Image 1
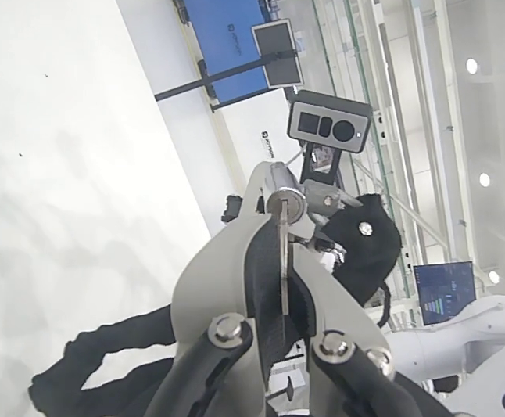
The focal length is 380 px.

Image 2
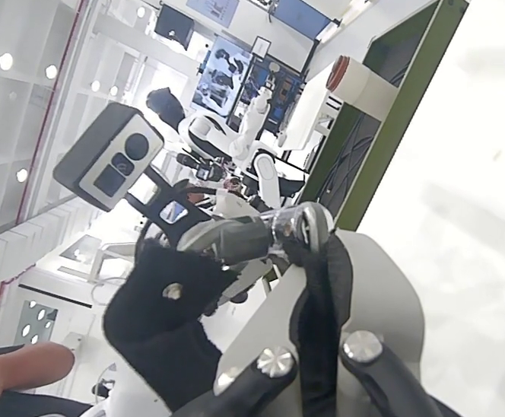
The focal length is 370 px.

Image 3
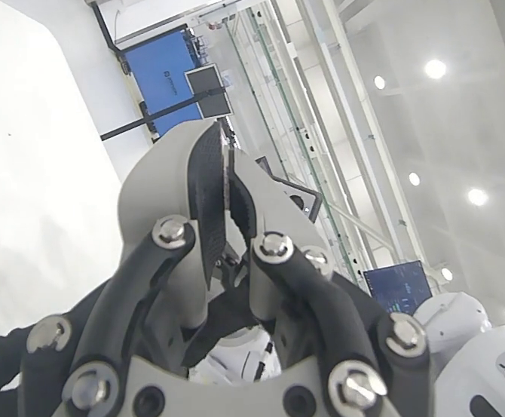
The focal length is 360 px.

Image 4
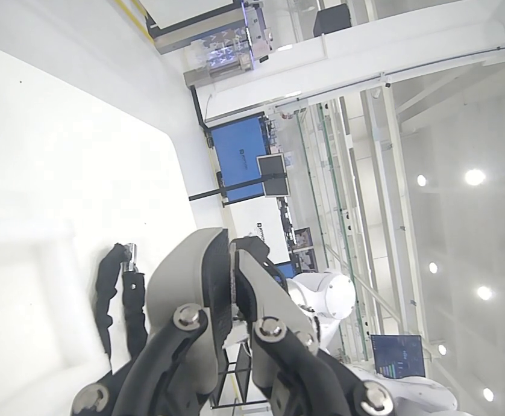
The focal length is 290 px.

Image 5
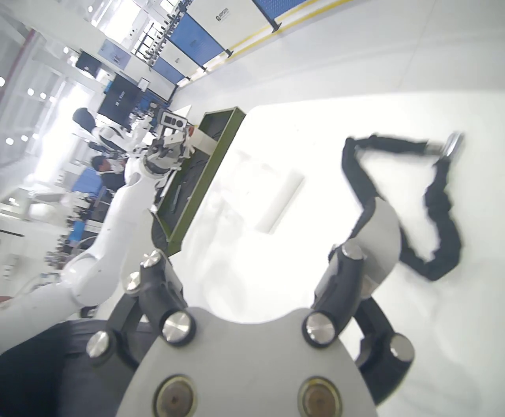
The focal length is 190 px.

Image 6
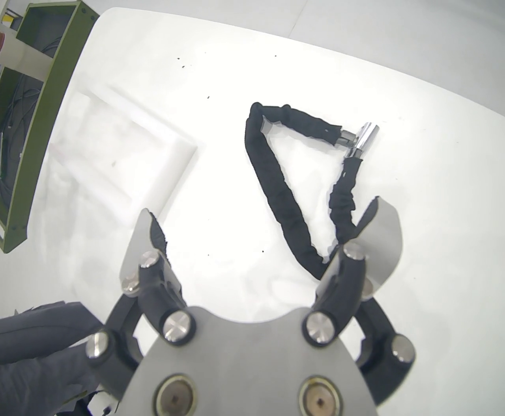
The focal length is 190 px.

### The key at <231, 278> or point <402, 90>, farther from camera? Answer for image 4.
point <402, 90>

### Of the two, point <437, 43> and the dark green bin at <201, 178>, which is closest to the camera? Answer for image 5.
the dark green bin at <201, 178>

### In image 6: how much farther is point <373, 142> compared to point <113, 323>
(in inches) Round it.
6 in

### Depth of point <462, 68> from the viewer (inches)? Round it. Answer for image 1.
192 in

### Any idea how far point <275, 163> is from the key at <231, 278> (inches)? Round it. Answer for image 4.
105 in

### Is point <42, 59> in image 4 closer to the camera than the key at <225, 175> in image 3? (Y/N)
N

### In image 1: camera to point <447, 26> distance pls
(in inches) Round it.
177 in

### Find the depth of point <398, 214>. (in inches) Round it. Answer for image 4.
204 in

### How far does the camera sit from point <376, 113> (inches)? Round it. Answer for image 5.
14 in

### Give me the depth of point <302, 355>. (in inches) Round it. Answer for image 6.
2 in

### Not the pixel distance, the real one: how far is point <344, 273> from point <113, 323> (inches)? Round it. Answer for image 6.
4 in

